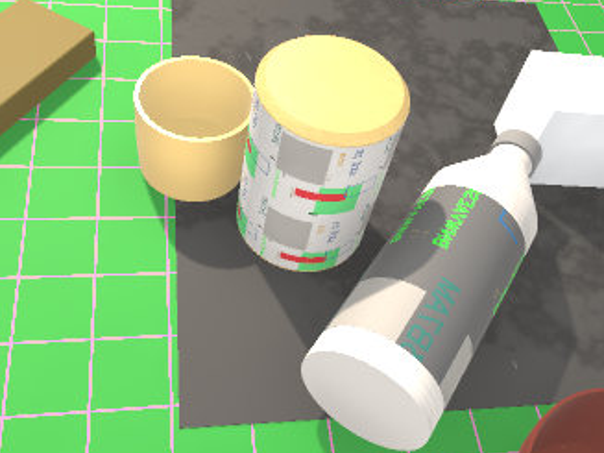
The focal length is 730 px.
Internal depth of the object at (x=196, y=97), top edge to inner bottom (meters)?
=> 0.046
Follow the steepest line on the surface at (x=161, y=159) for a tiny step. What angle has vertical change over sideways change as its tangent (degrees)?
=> 88
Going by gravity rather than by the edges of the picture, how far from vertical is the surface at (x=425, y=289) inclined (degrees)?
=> 87
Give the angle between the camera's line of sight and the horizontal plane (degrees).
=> 52
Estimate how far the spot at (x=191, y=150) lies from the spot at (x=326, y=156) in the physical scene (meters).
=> 0.091
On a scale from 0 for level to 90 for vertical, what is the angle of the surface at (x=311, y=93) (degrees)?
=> 0
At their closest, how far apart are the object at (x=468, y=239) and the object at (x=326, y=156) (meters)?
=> 0.016
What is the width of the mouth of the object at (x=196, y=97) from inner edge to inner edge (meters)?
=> 0.061
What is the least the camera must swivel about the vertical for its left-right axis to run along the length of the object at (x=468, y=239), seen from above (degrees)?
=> 58
